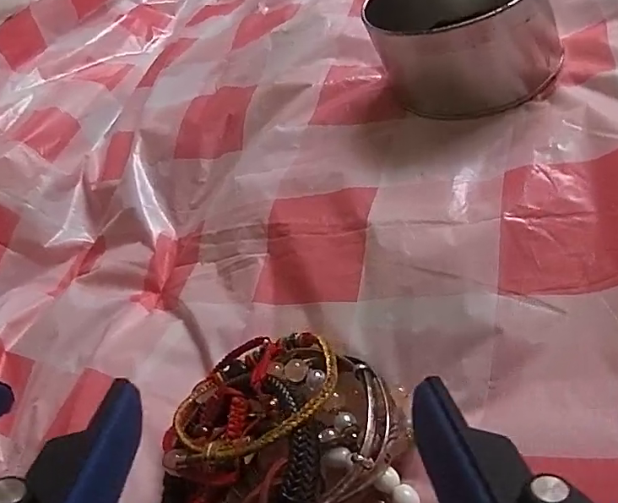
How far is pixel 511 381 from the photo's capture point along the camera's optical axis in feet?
0.492

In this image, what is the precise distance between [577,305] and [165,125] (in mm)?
300

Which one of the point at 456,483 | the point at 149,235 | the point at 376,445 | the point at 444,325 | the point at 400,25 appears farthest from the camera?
the point at 149,235

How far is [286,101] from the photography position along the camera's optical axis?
310 mm

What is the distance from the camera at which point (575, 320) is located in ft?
0.482

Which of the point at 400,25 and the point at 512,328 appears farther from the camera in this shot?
the point at 400,25

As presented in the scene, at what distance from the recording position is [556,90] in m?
0.211

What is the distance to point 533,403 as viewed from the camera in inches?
5.52

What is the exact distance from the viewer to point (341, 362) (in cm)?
17.8

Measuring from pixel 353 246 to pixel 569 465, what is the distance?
125 millimetres

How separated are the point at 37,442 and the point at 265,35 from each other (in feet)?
1.043

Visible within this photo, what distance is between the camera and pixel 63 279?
14.28 inches

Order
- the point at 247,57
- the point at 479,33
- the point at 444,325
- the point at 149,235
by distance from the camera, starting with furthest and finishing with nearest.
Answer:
the point at 247,57
the point at 149,235
the point at 479,33
the point at 444,325

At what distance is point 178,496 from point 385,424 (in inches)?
3.34

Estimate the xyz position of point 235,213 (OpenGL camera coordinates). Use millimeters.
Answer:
(-40, 21, -278)

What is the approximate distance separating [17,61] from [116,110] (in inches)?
5.16

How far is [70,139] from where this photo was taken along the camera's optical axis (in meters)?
0.412

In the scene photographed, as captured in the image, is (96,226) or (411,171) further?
(96,226)

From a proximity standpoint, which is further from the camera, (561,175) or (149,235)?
(149,235)

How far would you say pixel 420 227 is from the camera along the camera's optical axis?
0.200 meters

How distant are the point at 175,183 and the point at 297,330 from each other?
0.551 feet

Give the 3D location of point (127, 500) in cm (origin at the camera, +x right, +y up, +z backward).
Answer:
(-7.4, -10.3, -18.8)

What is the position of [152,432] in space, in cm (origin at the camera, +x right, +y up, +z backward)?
(-6.8, -8.0, -21.2)
